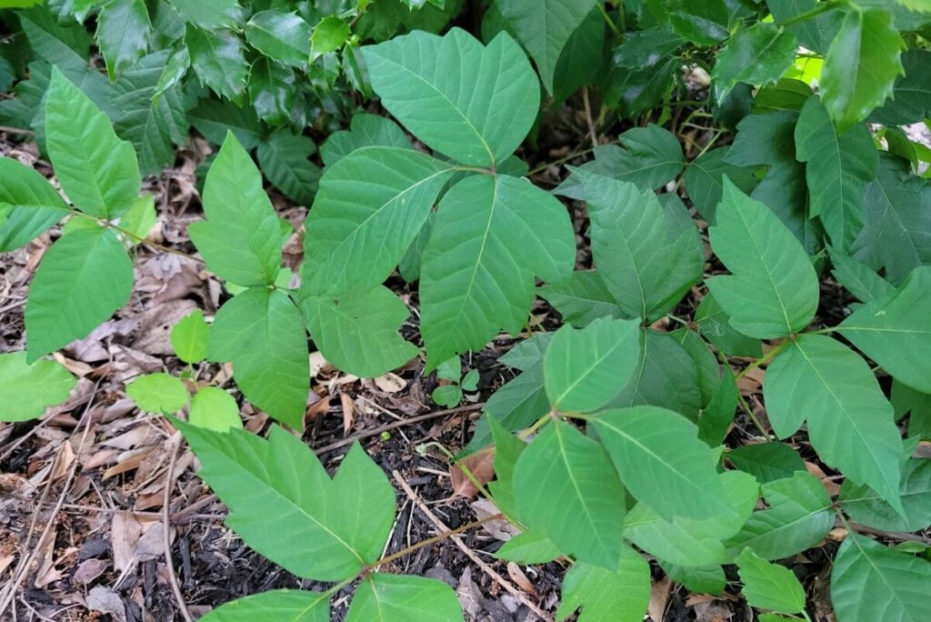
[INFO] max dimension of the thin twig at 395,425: 9.4 cm.
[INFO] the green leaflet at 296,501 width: 5.3 cm.
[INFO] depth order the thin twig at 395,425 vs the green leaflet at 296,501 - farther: The thin twig.
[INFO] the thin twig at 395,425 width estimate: 0.3 cm.
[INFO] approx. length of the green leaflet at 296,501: 9.1 cm.
